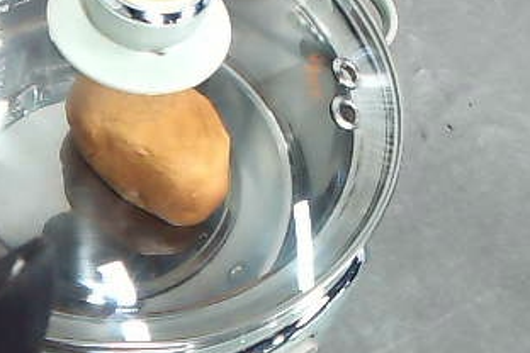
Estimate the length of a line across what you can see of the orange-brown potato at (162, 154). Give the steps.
Real size ≈ 7.5 cm
Opposite edges: (74, 145), (230, 162)
Apparent size = √((230 - 74)² + (162 - 145)²) = 157 px
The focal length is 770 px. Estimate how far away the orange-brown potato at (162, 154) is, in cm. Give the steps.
Depth = focal length · real size / apparent size = 770 · 7.5 / 157 = 36.8 cm
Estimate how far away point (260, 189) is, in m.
0.420
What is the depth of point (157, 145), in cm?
35.3
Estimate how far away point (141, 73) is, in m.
0.289
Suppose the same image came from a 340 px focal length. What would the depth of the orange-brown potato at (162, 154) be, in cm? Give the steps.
Depth = focal length · real size / apparent size = 340 · 7.5 / 157 = 16.2 cm
